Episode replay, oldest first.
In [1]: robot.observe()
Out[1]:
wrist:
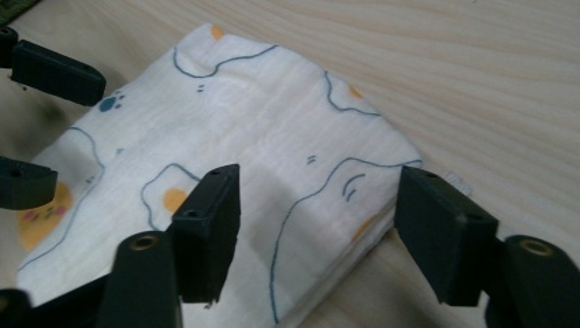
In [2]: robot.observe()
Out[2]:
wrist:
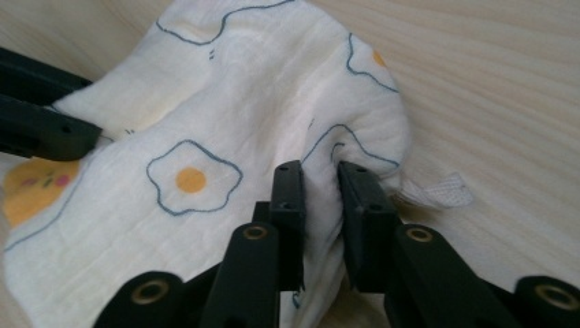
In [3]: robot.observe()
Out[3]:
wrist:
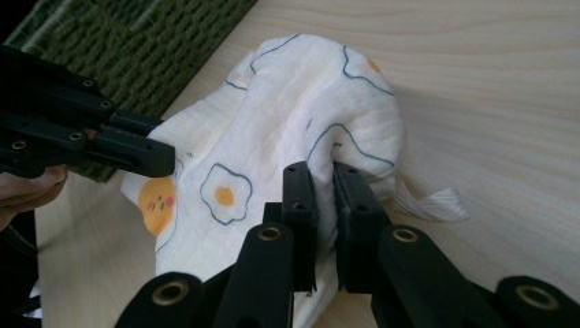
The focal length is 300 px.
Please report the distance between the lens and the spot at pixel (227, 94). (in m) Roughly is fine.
0.17 m
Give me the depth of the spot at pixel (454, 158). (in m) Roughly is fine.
0.14 m
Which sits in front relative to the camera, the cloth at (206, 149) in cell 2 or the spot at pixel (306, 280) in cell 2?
The spot at pixel (306, 280) in cell 2
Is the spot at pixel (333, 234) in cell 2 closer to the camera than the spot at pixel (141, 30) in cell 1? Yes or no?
Yes
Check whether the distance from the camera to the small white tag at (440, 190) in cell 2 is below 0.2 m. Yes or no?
Yes
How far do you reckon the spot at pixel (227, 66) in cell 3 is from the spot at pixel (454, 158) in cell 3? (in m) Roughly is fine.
0.23 m
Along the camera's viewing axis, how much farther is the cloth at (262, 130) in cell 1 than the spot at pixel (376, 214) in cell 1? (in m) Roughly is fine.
0.02 m
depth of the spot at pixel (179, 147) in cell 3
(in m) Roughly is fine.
0.17 m
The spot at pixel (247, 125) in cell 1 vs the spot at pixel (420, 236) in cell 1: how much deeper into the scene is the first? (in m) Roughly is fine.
0.05 m
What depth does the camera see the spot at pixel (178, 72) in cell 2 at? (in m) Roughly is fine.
0.13 m
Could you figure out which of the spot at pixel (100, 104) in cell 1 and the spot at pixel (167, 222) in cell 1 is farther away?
The spot at pixel (100, 104) in cell 1
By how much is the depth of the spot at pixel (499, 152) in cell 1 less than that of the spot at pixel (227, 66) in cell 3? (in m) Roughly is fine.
0.18 m
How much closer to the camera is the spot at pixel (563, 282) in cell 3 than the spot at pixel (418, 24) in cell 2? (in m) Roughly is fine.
0.04 m
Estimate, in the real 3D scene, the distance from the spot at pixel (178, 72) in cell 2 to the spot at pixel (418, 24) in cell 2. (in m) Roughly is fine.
0.11 m
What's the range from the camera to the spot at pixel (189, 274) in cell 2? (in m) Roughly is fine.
0.09 m
